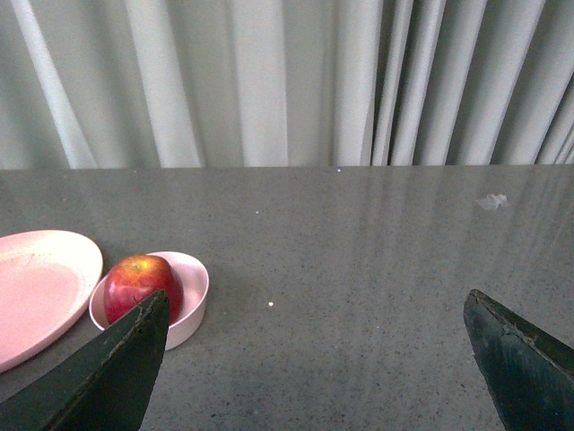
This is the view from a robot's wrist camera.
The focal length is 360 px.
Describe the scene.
A dark gray speckled surface holds a pink plate and a small pink bowl with a red apple-like fruit in it, both on the left. Pale curtains hang behind a white panel in the background. Two dark gripper fingers reach in from the lower corners.
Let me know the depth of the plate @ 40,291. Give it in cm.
43.1 cm or so.
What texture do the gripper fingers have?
Fine ridged lines
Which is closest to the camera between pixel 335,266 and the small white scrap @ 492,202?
Going with pixel 335,266.
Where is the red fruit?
The red fruit is in the small pink bowl.
